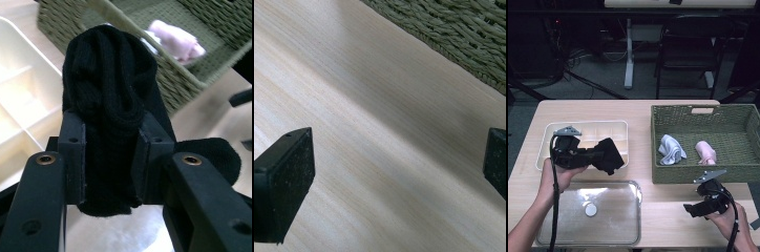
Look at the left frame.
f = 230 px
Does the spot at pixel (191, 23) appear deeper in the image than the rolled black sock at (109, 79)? yes
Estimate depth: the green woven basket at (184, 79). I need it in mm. 244 mm
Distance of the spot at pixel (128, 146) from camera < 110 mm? yes
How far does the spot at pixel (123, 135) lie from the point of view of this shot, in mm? 83 mm
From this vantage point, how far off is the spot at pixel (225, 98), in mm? 461 mm
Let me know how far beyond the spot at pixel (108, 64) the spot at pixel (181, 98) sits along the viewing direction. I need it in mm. 168 mm
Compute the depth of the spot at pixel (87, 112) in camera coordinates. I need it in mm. 84 mm
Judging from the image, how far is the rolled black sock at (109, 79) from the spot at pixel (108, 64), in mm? 7 mm
